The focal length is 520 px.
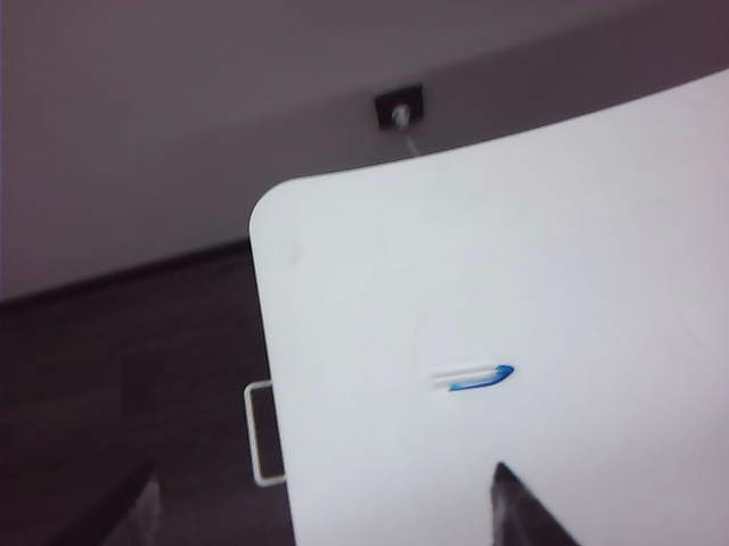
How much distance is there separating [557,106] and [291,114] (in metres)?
0.523

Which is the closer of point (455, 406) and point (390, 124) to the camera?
point (455, 406)

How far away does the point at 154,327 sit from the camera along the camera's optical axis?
118.3 cm

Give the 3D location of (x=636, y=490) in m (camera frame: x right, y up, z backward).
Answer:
(0.187, -0.155, -0.370)

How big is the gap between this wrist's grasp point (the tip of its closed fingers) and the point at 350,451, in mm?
334

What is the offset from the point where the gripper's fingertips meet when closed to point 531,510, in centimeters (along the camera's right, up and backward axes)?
(3.4, 0.0, 1.2)

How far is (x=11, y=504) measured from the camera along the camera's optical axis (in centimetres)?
107.3

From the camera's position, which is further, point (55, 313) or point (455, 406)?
point (55, 313)

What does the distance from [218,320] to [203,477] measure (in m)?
0.329

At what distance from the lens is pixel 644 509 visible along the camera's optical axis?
0.365 meters

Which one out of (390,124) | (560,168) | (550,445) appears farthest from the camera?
(390,124)

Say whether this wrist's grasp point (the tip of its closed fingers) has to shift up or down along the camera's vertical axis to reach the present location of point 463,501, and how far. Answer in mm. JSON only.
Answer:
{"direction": "down", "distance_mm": 131}

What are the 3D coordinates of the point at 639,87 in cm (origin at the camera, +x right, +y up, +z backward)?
(52.2, 36.9, -102.2)

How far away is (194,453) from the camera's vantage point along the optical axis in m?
1.059

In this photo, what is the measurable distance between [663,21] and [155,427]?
1232 mm

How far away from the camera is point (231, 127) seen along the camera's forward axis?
864 millimetres

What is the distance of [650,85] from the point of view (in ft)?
3.367

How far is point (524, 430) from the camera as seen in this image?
399 mm

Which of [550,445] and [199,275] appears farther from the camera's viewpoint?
[199,275]

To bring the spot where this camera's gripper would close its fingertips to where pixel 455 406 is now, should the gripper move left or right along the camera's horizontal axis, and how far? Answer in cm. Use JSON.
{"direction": "right", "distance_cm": 7.4}

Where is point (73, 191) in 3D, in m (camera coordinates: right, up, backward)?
(-0.524, 0.144, -0.906)

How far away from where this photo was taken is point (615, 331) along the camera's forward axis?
1.372ft

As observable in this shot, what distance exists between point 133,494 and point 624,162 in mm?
495

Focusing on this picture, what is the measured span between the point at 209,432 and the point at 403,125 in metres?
0.729

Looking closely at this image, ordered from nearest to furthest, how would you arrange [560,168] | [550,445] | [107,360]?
1. [550,445]
2. [560,168]
3. [107,360]

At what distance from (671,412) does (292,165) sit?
768mm

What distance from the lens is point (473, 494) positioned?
38.7cm
